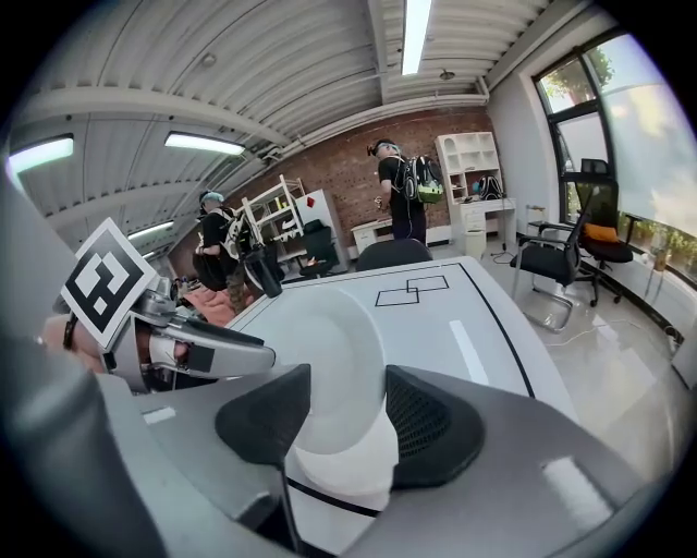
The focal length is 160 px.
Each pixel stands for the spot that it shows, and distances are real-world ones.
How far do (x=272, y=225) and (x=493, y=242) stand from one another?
4439 mm

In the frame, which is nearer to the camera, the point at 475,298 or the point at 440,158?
the point at 475,298

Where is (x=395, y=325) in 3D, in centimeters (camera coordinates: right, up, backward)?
(8.7, -7.7, -29.4)

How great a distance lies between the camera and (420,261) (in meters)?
0.790

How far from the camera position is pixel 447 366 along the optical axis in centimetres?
18.9

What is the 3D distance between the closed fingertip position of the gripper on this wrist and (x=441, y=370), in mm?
165

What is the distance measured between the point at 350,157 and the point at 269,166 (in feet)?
5.538

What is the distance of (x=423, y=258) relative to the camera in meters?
0.785

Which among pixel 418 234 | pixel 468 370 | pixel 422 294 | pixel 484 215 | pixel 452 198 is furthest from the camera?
pixel 452 198

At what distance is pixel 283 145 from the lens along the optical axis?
2.518 meters

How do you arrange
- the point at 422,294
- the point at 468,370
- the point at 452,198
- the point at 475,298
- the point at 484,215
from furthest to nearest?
the point at 452,198
the point at 484,215
the point at 422,294
the point at 475,298
the point at 468,370

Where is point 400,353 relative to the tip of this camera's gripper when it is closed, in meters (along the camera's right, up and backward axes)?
(0.086, -0.054, -0.130)

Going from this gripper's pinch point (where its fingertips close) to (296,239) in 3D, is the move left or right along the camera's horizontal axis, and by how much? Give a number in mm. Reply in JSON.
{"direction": "left", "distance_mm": 1110}

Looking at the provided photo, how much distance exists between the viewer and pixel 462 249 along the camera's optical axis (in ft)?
7.478

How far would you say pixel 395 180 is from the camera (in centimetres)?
128.1

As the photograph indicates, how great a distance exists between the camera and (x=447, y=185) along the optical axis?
7.738ft

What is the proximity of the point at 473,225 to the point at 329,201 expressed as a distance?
94.44 inches

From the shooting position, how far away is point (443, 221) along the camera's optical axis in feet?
9.105

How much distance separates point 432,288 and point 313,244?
246.7cm

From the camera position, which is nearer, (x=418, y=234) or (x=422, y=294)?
(x=422, y=294)

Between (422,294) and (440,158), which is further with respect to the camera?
(440,158)

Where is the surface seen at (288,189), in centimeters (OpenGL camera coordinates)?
(-113.4, 177.3, -274.0)

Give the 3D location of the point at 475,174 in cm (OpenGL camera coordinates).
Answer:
(221.4, 190.4, -214.8)

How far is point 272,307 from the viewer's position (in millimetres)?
537

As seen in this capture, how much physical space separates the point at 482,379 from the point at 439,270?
31.8 cm

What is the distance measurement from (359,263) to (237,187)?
4.043m

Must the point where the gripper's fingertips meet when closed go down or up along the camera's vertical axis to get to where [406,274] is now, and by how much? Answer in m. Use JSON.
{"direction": "up", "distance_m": 0.081}
